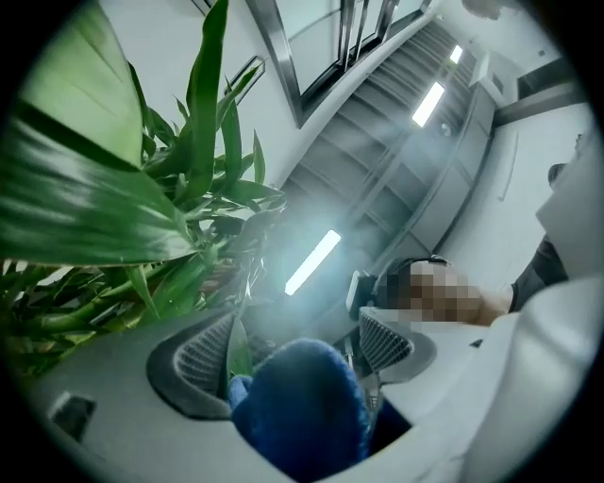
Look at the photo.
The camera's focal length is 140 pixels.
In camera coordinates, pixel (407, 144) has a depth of 5.4ft.
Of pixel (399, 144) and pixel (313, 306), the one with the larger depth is pixel (313, 306).
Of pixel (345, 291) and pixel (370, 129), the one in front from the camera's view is pixel (370, 129).
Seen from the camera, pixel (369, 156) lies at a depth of 6.1ft.
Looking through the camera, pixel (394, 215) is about 6.6ft away.
